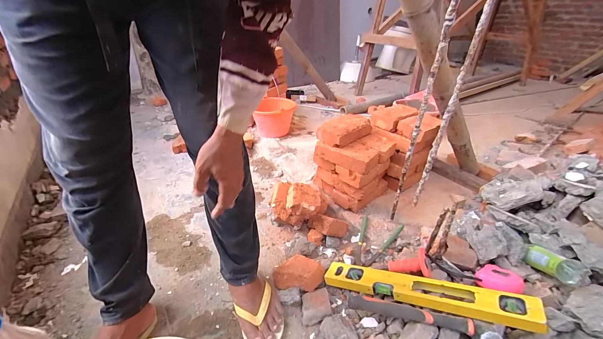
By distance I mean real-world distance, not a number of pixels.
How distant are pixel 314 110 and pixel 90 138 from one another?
1720 mm

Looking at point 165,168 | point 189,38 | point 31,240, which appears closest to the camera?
point 189,38

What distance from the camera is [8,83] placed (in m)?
1.30

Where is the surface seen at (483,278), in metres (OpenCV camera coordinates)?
(0.445, 0.267, 0.658)

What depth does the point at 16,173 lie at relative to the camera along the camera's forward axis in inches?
40.28

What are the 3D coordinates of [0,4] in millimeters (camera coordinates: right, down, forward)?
(-441, -242, 395)

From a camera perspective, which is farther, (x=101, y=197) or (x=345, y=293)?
(x=345, y=293)

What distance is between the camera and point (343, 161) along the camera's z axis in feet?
2.95

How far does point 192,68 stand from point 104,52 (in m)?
0.13

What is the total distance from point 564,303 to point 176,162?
5.150 ft

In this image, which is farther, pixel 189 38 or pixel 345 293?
pixel 345 293

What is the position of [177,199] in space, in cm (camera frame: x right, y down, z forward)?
(-52.3, 12.5, 113.9)

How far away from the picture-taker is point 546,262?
2.123 feet

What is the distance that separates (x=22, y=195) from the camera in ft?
3.41

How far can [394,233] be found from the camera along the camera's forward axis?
86.2 centimetres

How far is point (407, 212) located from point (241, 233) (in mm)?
649

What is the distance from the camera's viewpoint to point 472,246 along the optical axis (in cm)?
74.7

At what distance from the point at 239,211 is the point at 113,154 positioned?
0.896 ft

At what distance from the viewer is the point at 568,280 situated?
606 millimetres

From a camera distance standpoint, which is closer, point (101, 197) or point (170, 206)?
point (101, 197)

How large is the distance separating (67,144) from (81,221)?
0.516ft

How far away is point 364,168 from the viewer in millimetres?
865

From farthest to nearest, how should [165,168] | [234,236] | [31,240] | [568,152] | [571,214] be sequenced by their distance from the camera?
[568,152] → [165,168] → [31,240] → [571,214] → [234,236]
